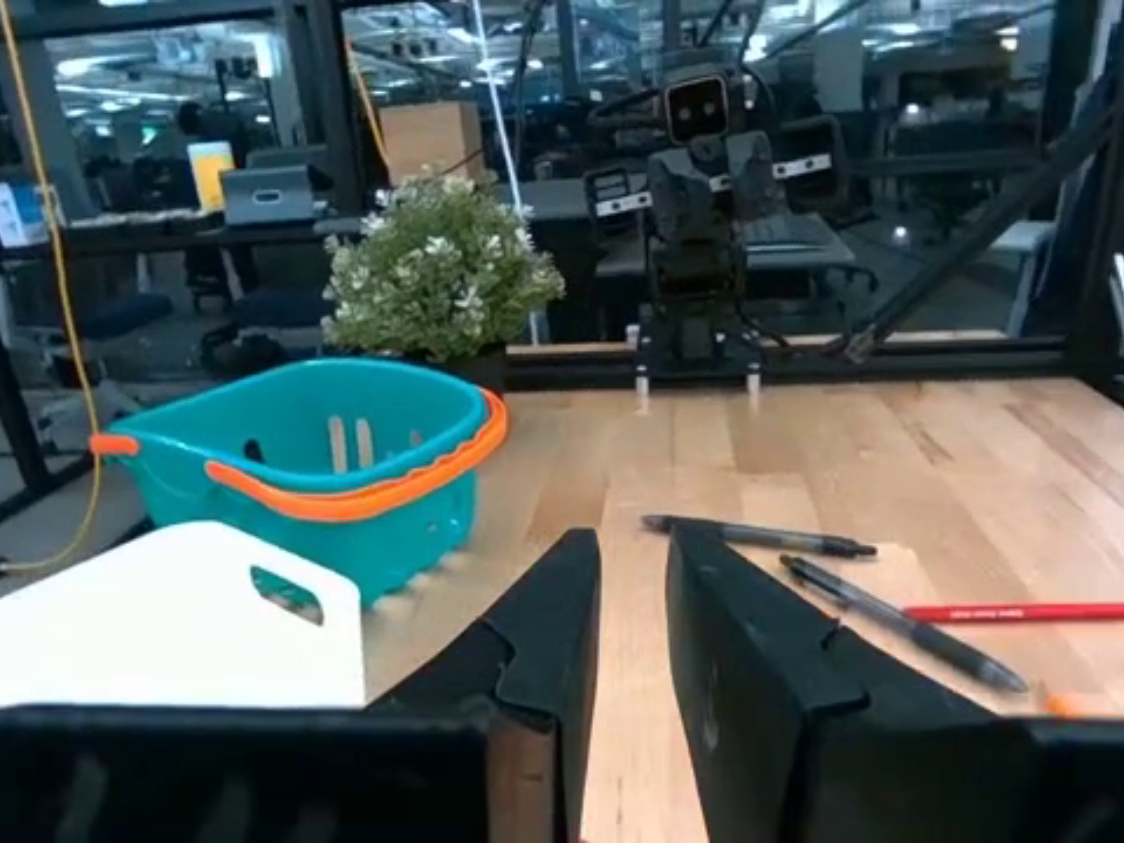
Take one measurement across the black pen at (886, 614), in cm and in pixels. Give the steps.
Real span: about 13.5 cm
Edges: (784, 557), (1025, 691)
Span in pixels = sqrt((1025 - 784)^2 + (691 - 557)^2) = 276 px
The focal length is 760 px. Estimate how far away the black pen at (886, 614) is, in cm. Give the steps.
Depth = focal length * real span / span in pixels = 760 * 13.5 / 276 = 37.2 cm
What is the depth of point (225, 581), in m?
0.354
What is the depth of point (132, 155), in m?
2.579
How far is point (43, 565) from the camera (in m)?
2.447
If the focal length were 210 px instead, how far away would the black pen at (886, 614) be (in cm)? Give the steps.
Depth = focal length * real span / span in pixels = 210 * 13.5 / 276 = 10.3 cm
